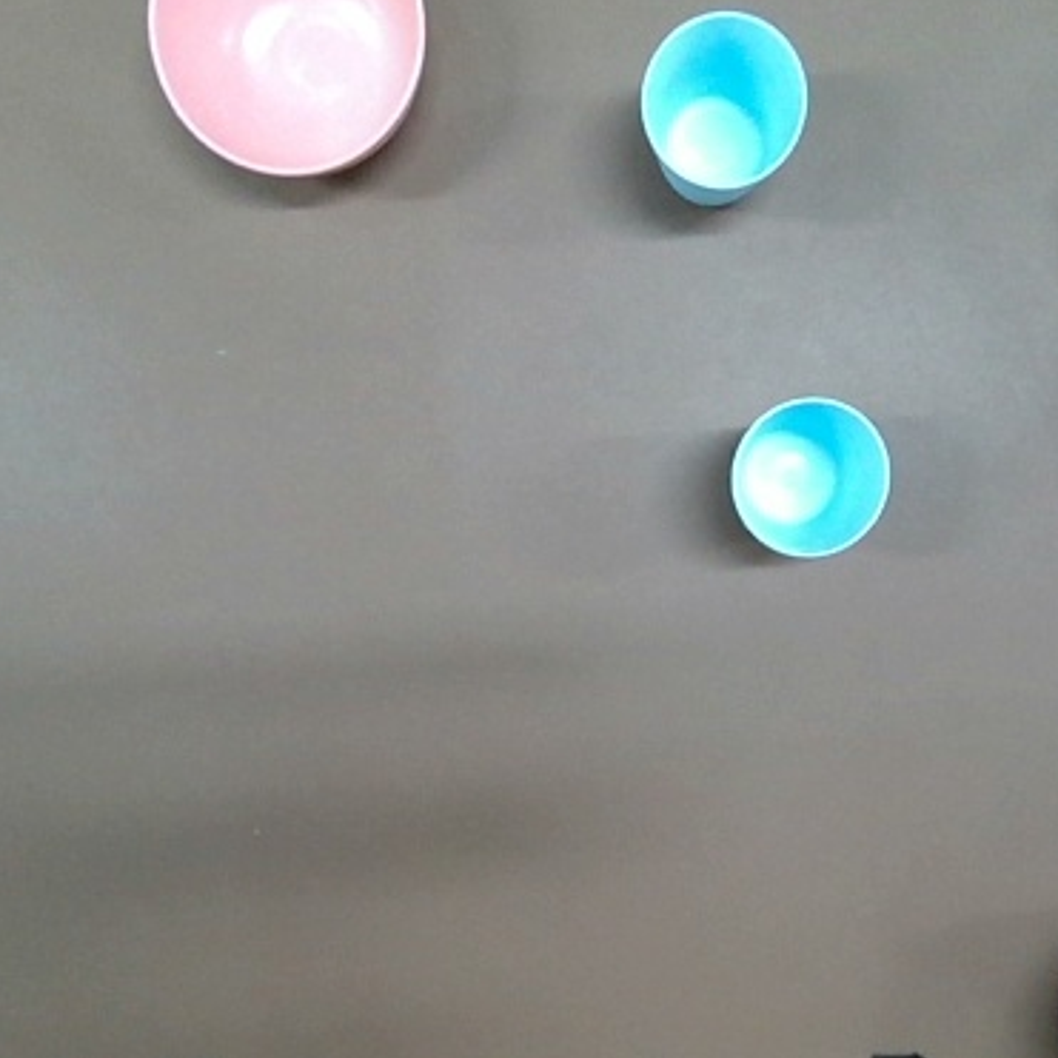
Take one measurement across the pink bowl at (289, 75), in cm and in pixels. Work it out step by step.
Actual span: about 12.9 cm
Edge pixels: (161, 79), (417, 79)
Span in pixels = 417 - 161 = 256 px
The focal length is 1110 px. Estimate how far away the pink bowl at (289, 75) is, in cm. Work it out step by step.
Depth = focal length * actual span / span in pixels = 1110 * 12.9 / 256 = 55.9 cm
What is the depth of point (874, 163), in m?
0.583
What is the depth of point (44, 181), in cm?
59.4
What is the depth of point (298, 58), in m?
0.576
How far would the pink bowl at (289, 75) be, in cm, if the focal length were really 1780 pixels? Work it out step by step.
Depth = focal length * actual span / span in pixels = 1780 * 12.9 / 256 = 89.7 cm
